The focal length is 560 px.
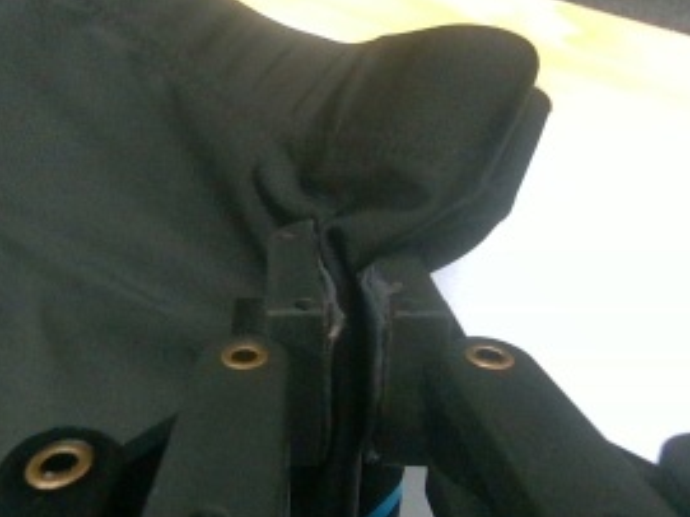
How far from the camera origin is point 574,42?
286mm

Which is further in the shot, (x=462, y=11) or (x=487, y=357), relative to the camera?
(x=462, y=11)

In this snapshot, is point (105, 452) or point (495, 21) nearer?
point (105, 452)

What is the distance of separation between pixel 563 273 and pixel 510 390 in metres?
0.140

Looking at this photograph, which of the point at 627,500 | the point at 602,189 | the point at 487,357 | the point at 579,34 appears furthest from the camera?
the point at 579,34

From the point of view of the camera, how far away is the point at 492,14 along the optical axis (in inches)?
11.67

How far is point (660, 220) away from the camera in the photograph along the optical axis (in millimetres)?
208

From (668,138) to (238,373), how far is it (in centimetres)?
25.3

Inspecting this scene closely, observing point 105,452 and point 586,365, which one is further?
point 586,365

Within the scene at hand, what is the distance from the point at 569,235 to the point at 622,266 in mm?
19

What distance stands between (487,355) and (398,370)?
13 millimetres

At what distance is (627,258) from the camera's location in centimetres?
19.9

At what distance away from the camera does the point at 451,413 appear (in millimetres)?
67

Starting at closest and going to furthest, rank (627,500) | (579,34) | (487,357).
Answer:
(627,500), (487,357), (579,34)

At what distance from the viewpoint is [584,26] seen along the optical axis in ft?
0.957

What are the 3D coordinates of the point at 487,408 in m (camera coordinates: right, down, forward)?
(0.016, 0.017, 0.064)

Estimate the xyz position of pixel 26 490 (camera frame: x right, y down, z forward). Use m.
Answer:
(-0.031, 0.023, 0.051)

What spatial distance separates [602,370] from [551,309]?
2.3cm

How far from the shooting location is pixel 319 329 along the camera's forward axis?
0.078 metres

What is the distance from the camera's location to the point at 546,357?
18.1 cm

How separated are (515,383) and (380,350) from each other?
0.020 metres

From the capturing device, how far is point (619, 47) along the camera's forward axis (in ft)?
0.931

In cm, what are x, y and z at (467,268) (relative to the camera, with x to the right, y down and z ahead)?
(4.1, 0.3, 19.6)
